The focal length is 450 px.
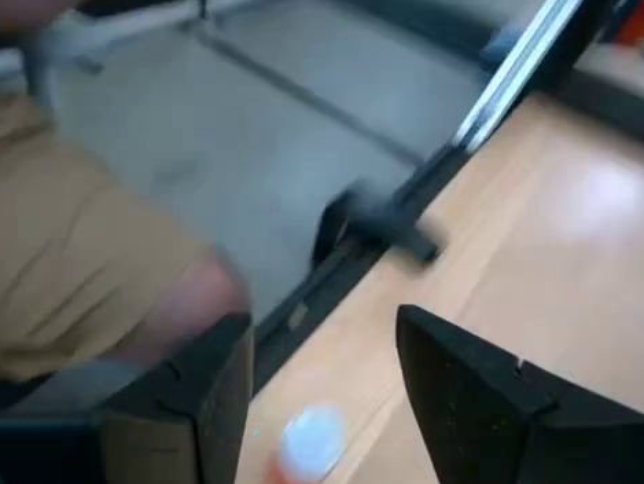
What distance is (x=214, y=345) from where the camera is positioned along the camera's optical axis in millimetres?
80

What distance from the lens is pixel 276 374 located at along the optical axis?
176 mm

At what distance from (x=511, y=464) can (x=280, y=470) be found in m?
0.093

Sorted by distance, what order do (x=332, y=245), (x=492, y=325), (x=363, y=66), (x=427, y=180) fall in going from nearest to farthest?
(x=492, y=325) → (x=332, y=245) → (x=427, y=180) → (x=363, y=66)

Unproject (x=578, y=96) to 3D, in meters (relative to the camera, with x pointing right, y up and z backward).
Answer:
(0.205, 0.116, -0.374)

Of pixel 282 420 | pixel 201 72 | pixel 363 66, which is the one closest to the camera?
pixel 282 420

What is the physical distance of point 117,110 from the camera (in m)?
1.512

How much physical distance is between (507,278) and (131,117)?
154.5 cm

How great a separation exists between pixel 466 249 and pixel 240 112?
153.8 centimetres

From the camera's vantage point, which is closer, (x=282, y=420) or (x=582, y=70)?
(x=282, y=420)

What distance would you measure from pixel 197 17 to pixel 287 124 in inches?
37.69

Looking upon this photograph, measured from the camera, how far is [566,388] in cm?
6.8

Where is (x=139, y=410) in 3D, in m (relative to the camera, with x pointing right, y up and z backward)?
(-0.024, -0.022, -0.056)

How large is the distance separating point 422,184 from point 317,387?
0.153 meters

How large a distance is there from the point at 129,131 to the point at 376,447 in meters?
1.518

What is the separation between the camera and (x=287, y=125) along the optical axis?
166.0 centimetres

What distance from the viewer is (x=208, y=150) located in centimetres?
146.8

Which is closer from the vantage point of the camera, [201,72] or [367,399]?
[367,399]

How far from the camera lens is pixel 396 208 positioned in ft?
0.799

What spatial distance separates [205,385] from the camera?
2.54 inches

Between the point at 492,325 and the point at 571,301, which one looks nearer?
the point at 492,325

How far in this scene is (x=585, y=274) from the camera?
0.840 ft

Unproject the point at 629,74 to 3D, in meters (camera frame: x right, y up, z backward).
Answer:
(0.266, 0.145, -0.409)
